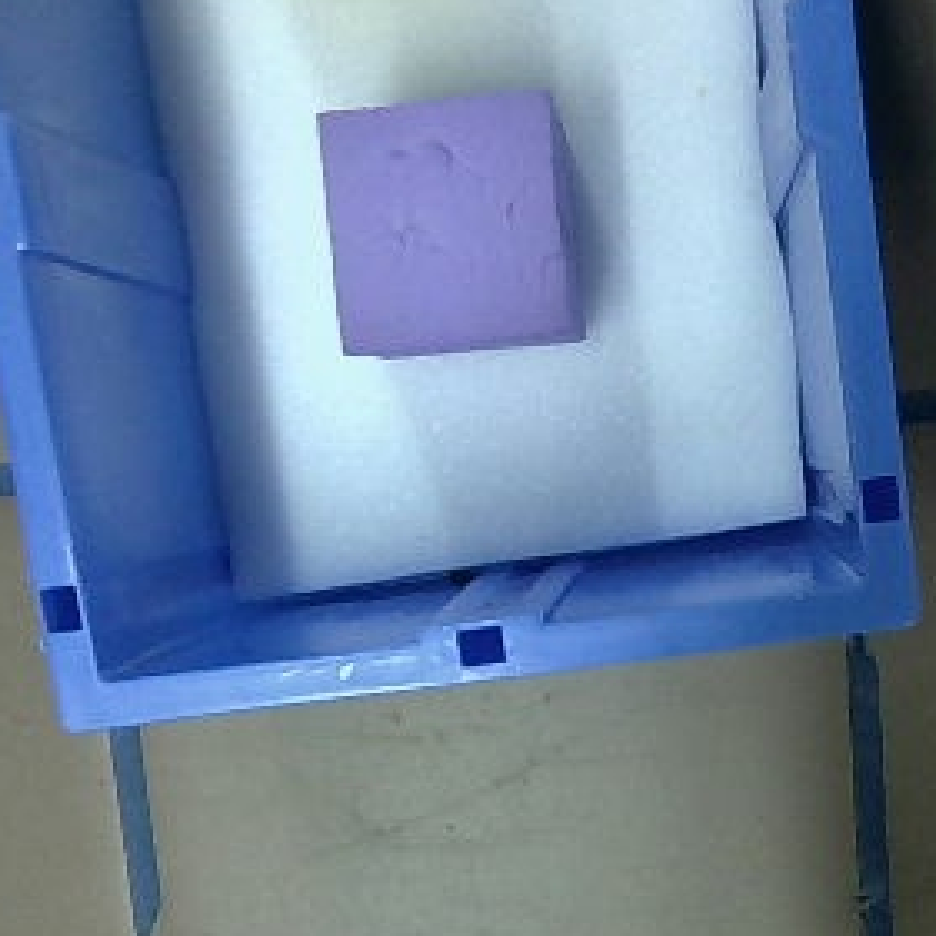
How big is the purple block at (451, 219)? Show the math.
Physical span ≈ 6.1 cm
Edge pixels: (440, 103), (464, 348)
Apparent span = sqrt((464 - 440)^2 + (348 - 103)^2) = 246 px
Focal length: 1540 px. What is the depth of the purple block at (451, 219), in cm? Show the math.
Distance = focal length * physical span / apparent span = 1540 * 6.1 / 246 = 38.2 cm
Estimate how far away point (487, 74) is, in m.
0.441
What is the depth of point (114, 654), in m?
0.373
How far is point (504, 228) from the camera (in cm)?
39.5
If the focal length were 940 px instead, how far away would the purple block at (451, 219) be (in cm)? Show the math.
Distance = focal length * physical span / apparent span = 940 * 6.1 / 246 = 23.3 cm
